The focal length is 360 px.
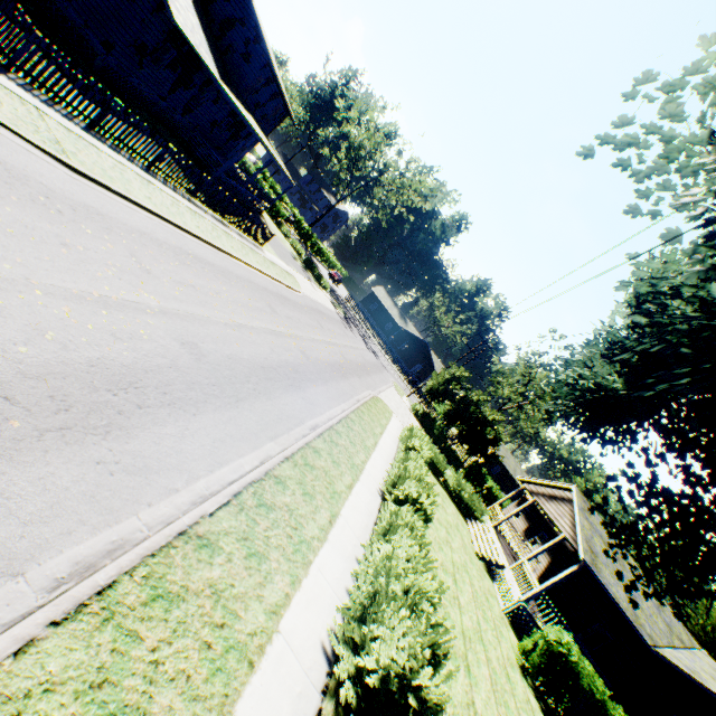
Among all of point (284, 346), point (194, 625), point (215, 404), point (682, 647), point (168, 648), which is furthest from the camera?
point (682, 647)

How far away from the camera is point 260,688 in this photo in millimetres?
4426

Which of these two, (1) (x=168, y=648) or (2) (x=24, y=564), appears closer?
(2) (x=24, y=564)

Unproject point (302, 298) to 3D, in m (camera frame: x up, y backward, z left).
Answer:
(4.23, -25.30, 3.91)

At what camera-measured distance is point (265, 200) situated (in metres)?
34.6

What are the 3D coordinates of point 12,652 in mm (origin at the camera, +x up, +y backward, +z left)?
(-2367, -2875, 2772)

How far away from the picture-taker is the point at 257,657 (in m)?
4.66

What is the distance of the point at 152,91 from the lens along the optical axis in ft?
66.6

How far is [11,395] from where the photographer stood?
425 centimetres

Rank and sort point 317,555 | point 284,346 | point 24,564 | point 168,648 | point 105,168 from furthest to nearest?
point 284,346
point 105,168
point 317,555
point 168,648
point 24,564

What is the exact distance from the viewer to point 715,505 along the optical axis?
27.9 feet

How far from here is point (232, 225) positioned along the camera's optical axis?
2039 centimetres

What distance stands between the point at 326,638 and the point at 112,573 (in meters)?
3.77

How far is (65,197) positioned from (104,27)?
15121 millimetres

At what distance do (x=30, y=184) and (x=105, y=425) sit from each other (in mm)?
5707

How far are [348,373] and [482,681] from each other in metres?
15.1

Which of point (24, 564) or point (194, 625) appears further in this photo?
point (194, 625)

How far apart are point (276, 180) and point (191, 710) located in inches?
3254

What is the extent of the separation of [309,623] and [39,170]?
10.5 meters

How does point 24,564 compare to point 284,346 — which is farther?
point 284,346

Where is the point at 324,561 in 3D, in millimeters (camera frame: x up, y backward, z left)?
(-4132, -7285, 672)

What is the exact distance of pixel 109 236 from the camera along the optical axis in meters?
8.44

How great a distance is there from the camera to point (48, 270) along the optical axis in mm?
6047
